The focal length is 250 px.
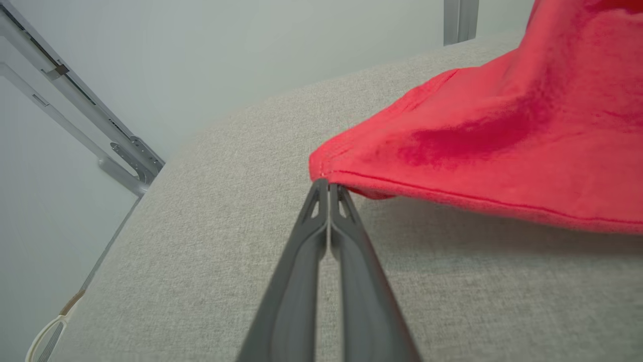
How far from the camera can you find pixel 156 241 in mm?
224

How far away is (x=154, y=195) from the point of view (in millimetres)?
288

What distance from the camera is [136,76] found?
660mm

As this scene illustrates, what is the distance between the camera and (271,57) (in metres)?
0.61

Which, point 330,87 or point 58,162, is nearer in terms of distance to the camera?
point 330,87

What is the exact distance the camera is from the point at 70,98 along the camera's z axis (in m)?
0.67

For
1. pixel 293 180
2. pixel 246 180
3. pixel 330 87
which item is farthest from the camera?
pixel 330 87

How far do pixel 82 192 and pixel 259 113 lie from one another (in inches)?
26.86

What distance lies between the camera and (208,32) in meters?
0.58

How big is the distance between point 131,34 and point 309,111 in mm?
598

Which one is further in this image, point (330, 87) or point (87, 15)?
point (87, 15)

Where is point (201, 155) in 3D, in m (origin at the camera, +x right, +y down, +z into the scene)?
(-0.151, -0.023, 0.309)

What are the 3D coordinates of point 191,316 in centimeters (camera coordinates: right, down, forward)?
(-8.5, 9.5, 15.9)

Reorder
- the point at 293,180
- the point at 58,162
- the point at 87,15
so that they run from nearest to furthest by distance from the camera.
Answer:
1. the point at 293,180
2. the point at 87,15
3. the point at 58,162

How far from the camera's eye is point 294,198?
19.7 centimetres

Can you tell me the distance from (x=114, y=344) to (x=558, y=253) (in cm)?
28.1

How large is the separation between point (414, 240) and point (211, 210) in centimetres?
17.4

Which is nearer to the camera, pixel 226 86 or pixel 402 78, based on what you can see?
pixel 402 78

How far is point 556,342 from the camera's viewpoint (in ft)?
0.32

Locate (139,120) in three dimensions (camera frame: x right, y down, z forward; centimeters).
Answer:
(-57.5, -16.6, 76.7)

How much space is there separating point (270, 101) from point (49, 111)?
702 mm

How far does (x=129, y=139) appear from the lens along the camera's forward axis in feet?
2.65

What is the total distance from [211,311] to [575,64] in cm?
28.4
